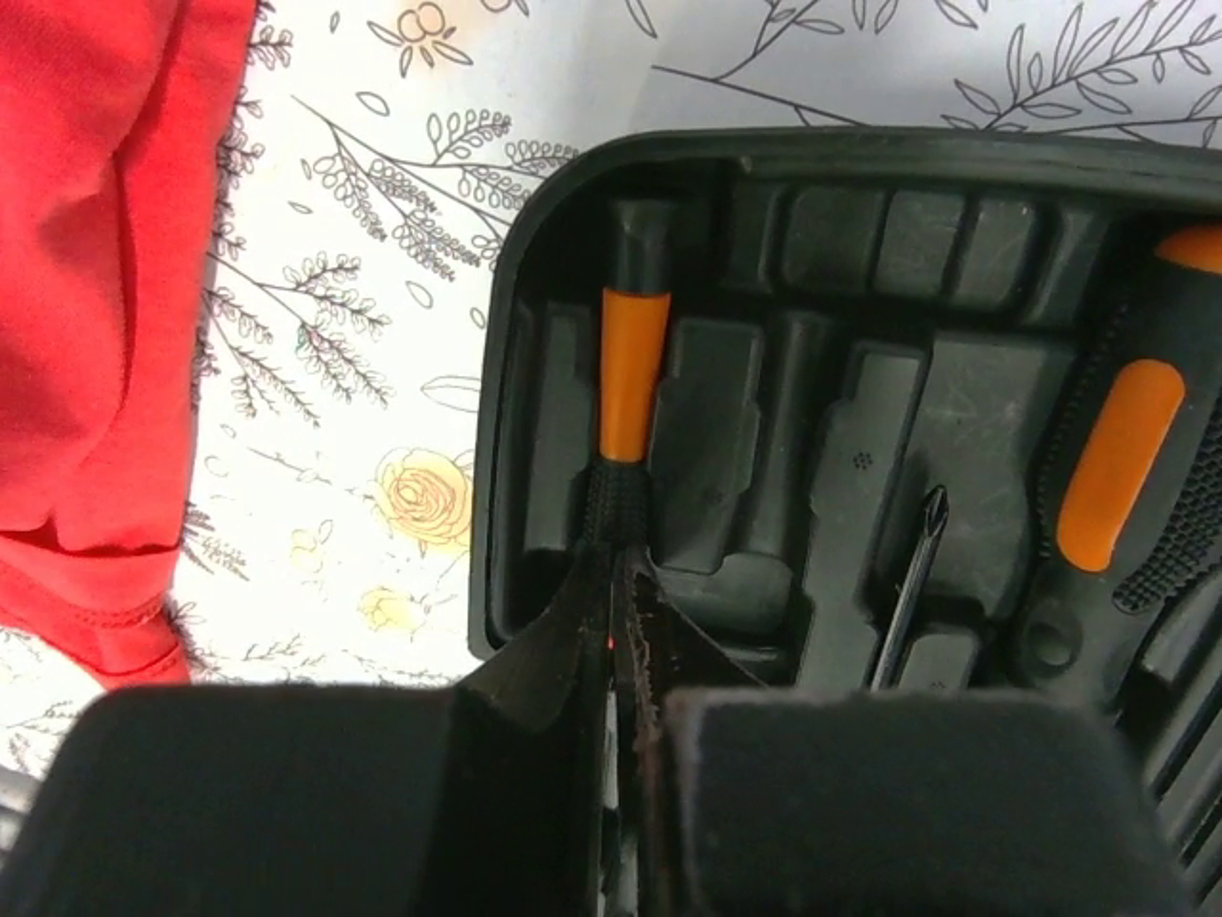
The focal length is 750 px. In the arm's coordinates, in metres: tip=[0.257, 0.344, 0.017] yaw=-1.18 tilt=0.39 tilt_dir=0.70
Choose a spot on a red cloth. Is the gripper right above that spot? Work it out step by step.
Red cloth: at (117, 90)
Spot straight below the gripper: (629, 495)
Error right in the picture ≈ -0.081 m
Error up in the picture ≈ 0.085 m
Picture right, in the arm's axes = (cos(yaw), sin(yaw)) = (cos(-1.18), sin(-1.18)) = (0.381, -0.925)
Picture up, in the arm's axes = (-sin(yaw), cos(yaw)) = (0.925, 0.381)
Move = error right × picture right + error up × picture up = -0.081 × (0.381, -0.925) + 0.085 × (0.925, 0.381) = (0.048, 0.107) m
Goal = tip + move = (0.257, 0.344) + (0.048, 0.107) = (0.305, 0.451) m
Length of the move = √(0.048² + 0.107²) = 0.117 m
Lined up (within 0.02 m)? 0.117 ≥ 0.02, so no
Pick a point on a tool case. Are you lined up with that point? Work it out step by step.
Tool case: at (892, 304)
Spot straight below the gripper: (629, 495)
Error right in the picture ≈ 0.048 m
Error up in the picture ≈ 0.049 m
Picture right, in the arm's axes = (cos(yaw), sin(yaw)) = (cos(-1.18), sin(-1.18)) = (0.381, -0.925)
Picture up, in the arm's axes = (-sin(yaw), cos(yaw)) = (0.925, 0.381)
Move = error right × picture right + error up × picture up = 0.048 × (0.381, -0.925) + 0.049 × (0.925, 0.381) = (0.064, -0.026) m
Goal = tip + move = (0.257, 0.344) + (0.064, -0.026) = (0.321, 0.318) m
Length of the move = √(0.064² + (-0.026)²) = 0.069 m
Lined up (within 0.02 m)? 0.069 ≥ 0.02, so no
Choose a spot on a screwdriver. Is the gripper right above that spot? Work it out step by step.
Screwdriver: at (1131, 476)
Spot straight below the gripper: (629, 495)
Error right in the picture ≈ 0.085 m
Error up in the picture ≈ 0.029 m
Picture right, in the arm's axes = (cos(yaw), sin(yaw)) = (cos(-1.18), sin(-1.18)) = (0.381, -0.925)
Picture up, in the arm's axes = (-sin(yaw), cos(yaw)) = (0.925, 0.381)
Move = error right × picture right + error up × picture up = 0.085 × (0.381, -0.925) + 0.029 × (0.925, 0.381) = (0.059, -0.068) m
Goal = tip + move = (0.257, 0.344) + (0.059, -0.068) = (0.316, 0.276) m
Length of the move = √(0.059² + (-0.068)²) = 0.090 m
Lined up (within 0.02 m)? 0.090 ≥ 0.02, so no
